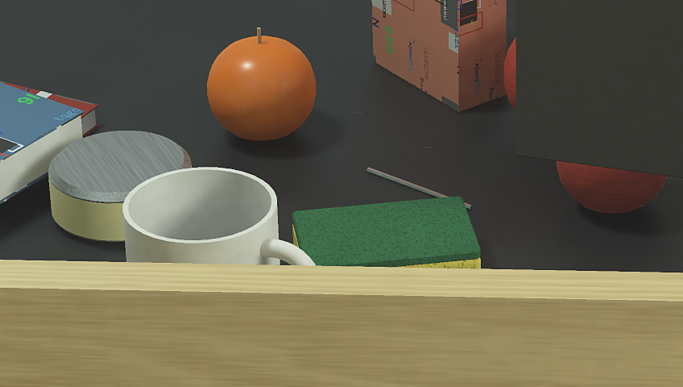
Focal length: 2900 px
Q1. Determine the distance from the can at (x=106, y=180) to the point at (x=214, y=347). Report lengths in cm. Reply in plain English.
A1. From the can at (x=106, y=180) to the point at (x=214, y=347) it is 64cm.

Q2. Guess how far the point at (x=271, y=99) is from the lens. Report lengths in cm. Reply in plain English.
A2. Along the camera's viewing axis, the point at (x=271, y=99) is 177cm out.

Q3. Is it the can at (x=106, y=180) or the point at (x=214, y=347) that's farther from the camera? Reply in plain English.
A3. Ranking the can at (x=106, y=180) and the point at (x=214, y=347) by depth, the farther comes out as the can at (x=106, y=180).

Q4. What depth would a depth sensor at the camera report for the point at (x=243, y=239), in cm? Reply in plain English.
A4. From the viewpoint of this photo, the point at (x=243, y=239) is 155cm away.

